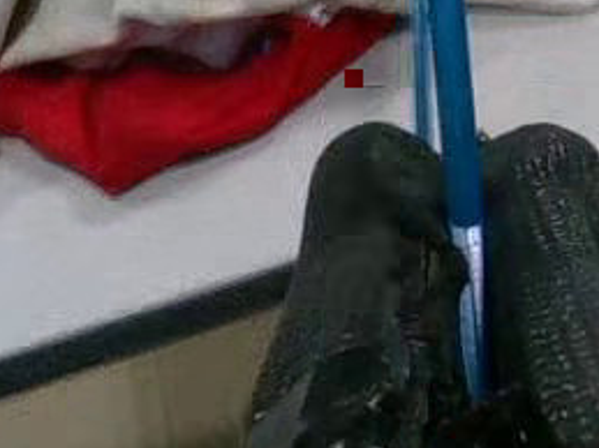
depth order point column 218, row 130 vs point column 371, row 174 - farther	point column 218, row 130
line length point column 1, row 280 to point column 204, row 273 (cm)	6
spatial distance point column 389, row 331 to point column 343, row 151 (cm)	3
